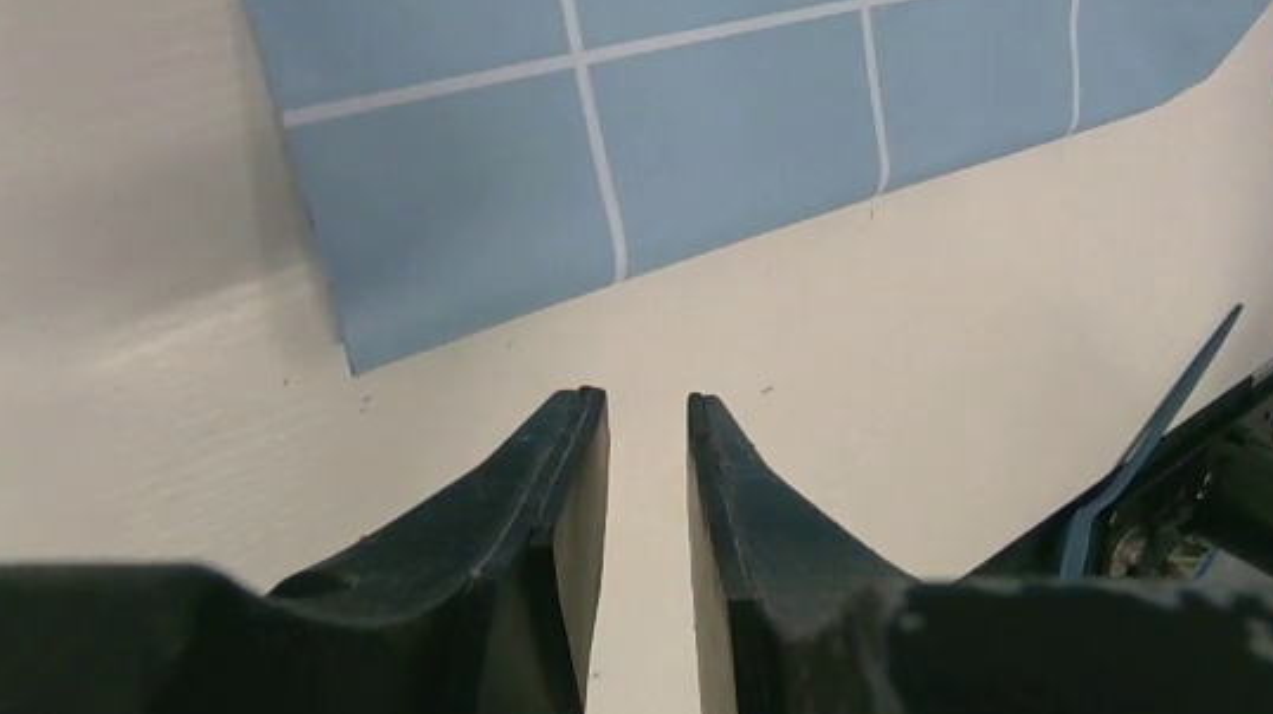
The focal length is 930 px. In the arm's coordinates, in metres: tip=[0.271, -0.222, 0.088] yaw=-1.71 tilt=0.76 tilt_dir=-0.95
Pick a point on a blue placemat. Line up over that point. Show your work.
Blue placemat: at (618, 1)
Spot straight below the gripper: (454, 251)
Gap right in the image ≈ 0.045 m
Gap up in the image ≈ 0.054 m
Image right, in the arm's axes = (cos(yaw), sin(yaw)) = (cos(-1.71), sin(-1.71)) = (-0.139, -0.990)
Image up, in the arm's axes = (-sin(yaw), cos(yaw)) = (0.990, -0.139)
Move = gap right * image right + gap up * image up = 0.045 * (-0.139, -0.990) + 0.054 * (0.990, -0.139) = (0.047, -0.052) m
Target = tip + move = (0.271, -0.222) + (0.047, -0.052) = (0.318, -0.274) m
Length of the move = sqrt(0.047^2 + (-0.052)^2) = 0.070 m
Lined up before moving (within 0.02 m)? 0.070 >= 0.02, so no
